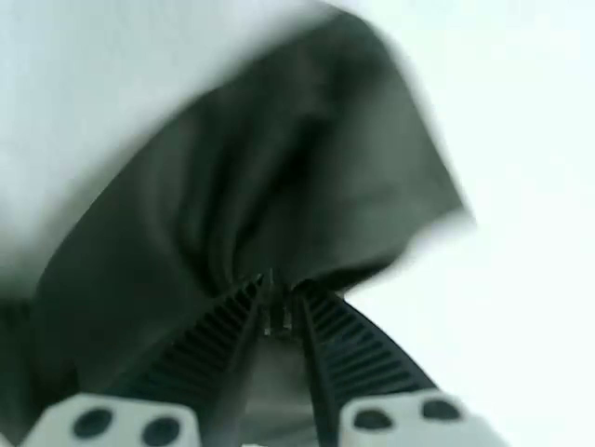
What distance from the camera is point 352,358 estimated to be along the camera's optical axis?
0.094 metres

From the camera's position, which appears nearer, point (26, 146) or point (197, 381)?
point (197, 381)

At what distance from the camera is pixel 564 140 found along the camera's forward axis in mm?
217

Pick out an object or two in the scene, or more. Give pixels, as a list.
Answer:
- cloth [279, 187]

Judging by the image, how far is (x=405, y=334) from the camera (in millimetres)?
225

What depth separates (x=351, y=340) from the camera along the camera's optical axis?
10.0cm

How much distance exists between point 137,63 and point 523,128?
189 millimetres

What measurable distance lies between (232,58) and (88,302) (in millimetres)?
129

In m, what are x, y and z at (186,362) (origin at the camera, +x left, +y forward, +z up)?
(0.026, 0.092, -0.030)

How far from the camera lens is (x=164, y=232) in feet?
0.619

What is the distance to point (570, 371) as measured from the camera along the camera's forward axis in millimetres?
237

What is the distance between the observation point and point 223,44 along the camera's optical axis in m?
0.191

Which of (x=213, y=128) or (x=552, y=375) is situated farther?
(x=552, y=375)

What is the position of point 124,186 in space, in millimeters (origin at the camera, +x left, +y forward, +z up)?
(81, 188, 17)

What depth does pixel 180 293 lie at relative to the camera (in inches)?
7.46

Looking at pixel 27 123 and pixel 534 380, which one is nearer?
pixel 27 123

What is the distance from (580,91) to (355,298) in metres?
0.156

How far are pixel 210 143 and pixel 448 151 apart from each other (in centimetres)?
11.7
